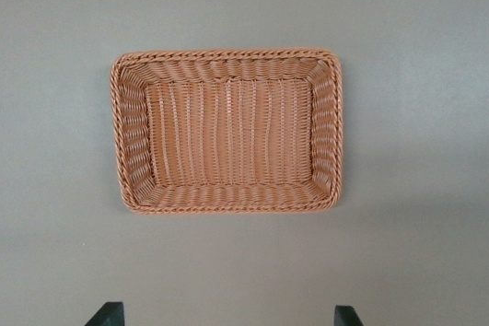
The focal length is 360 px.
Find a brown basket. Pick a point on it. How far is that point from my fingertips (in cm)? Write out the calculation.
Where the fingertips would meet: pixel (230, 324), depth ≈ 16.4 cm
Brown basket: pixel (130, 131), depth ≈ 56.4 cm
Forward = object depth - fingertip depth = 56.4 - 16.4 = 40.0 cm
Right of the fingertips ≈ -18.3 cm
Down from the fingertips ≈ -15.5 cm
Distance = sqrt(forward^2 + right^2 + down^2) = sqrt(40.0^2 + (-18.3)^2 + (-15.5)^2) = 46.6 cm
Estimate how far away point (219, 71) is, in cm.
56.2
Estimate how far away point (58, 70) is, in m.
0.588
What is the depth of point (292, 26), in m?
0.574
